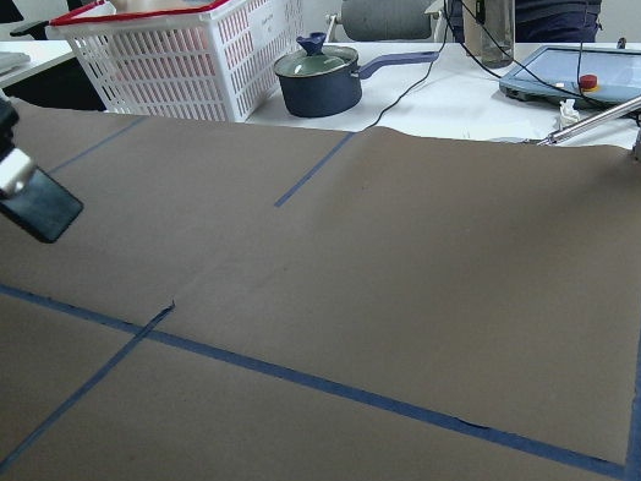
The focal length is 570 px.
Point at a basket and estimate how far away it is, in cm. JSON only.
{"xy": [200, 63], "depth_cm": 101.8}
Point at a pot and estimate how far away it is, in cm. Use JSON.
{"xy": [322, 77], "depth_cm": 105.2}
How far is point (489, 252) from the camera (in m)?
0.528
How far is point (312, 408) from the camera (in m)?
0.408
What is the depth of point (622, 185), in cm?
58.8
